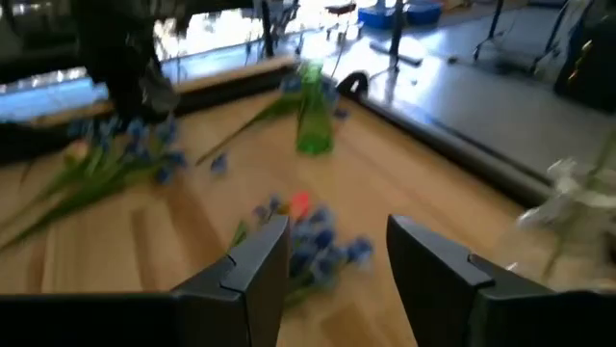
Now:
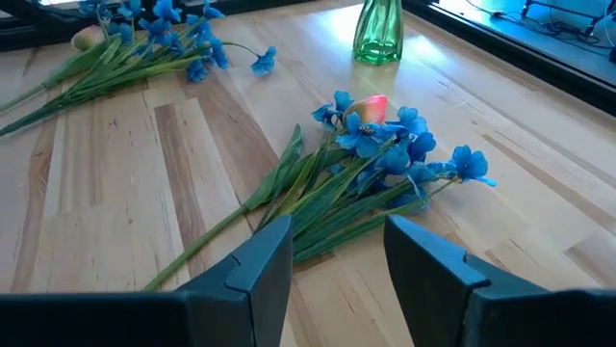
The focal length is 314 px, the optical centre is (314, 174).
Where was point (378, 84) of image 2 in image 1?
[313, 175]
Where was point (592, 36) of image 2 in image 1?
[536, 73]
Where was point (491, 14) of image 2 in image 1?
[446, 61]
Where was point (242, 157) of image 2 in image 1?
[198, 253]
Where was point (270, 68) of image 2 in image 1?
[225, 167]
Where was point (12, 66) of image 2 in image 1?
[11, 181]
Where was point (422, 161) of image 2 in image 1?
[328, 248]
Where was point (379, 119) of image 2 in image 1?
[301, 214]
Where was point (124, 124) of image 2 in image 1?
[105, 230]
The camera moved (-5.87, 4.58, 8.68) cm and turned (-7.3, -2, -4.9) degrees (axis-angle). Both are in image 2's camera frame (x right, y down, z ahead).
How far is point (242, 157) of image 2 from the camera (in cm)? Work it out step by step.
In image 1: (198, 253)
Lens distortion: small
With the camera's turn undone = (198, 253) rotated by (7.3, 2, 4.9) degrees = (208, 202)
Parallax in y = 202 − 157 = 45 px
Pixels from centre = 202 − 174 = 28 px
Depth = (focal length × move down − pixels from centre × move ahead) / parallax = (314 × 4.58 − 28 × 8.68) / 45 = (1438.12 − 243.04) / 45 = 1195.08 / 45 = 26.6 cm
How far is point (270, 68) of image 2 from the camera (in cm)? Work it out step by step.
In image 1: (225, 167)
Lens distortion: small
With the camera's turn undone = (225, 167) rotated by (7.3, 2, 4.9) degrees = (238, 120)
Parallax in y = 120 − 68 = 52 px
Pixels from centre = 120 − 174 = -54 px
Depth = (focal length × move down − pixels from centre × move ahead) / parallax = (314 × 4.58 − (-54) × 8.68) / 52 = (1438.12 − (-468.72)) / 52 = 1906.84 / 52 = 36.7 cm
